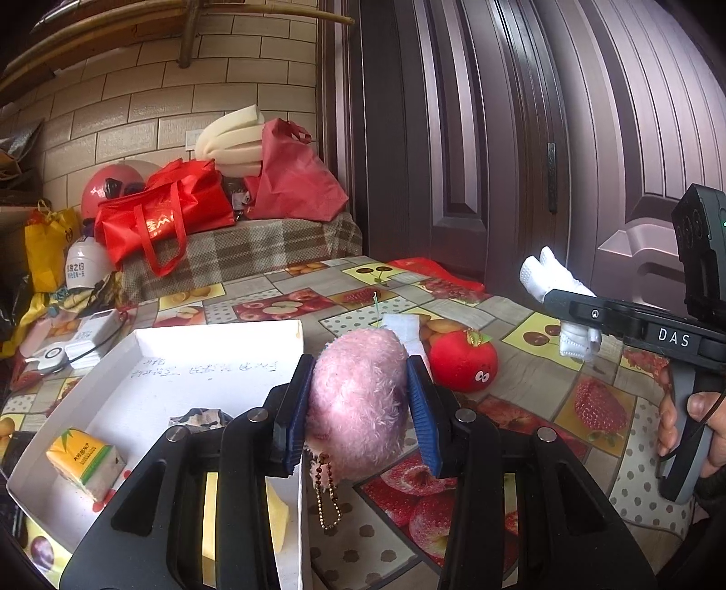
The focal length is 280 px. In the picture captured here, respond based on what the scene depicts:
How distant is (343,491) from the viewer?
15.7 centimetres

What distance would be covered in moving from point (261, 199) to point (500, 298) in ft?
2.240

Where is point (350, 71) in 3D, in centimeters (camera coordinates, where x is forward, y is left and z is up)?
(76.4, 3.2, 81.3)

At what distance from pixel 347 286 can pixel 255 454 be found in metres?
0.508

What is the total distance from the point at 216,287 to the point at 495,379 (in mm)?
580

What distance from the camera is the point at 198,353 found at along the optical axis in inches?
12.20

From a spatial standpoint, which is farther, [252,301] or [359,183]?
[359,183]

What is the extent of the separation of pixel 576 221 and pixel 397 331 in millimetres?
534

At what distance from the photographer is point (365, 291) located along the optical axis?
1.737ft

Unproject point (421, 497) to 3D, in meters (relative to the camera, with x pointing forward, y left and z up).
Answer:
(0.148, -0.041, -0.133)

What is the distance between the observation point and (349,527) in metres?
0.129

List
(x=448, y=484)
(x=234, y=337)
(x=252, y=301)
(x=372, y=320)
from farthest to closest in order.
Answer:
(x=252, y=301), (x=372, y=320), (x=234, y=337), (x=448, y=484)

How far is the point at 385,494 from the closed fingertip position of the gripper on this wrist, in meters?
0.102

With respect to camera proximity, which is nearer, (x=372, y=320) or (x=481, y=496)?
(x=481, y=496)

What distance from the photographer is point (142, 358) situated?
0.297m

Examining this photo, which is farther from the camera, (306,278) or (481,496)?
(306,278)

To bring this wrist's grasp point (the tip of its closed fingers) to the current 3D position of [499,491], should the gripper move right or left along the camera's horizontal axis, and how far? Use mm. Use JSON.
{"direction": "right", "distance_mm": 33}

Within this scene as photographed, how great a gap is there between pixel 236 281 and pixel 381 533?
60.6 centimetres

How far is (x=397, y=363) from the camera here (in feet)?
0.356

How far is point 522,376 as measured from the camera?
262 millimetres

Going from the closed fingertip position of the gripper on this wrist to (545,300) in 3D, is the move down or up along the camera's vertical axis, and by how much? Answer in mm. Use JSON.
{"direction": "up", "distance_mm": 33}

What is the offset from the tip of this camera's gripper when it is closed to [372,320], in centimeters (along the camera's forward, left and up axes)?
(29.0, -2.0, 0.0)

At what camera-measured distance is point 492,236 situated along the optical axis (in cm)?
70.6

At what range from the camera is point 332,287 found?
0.564 metres

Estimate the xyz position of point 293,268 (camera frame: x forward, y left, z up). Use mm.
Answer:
(687, 165, 72)

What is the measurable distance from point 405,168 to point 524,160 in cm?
52.8

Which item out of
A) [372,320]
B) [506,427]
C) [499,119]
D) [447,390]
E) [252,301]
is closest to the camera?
[447,390]
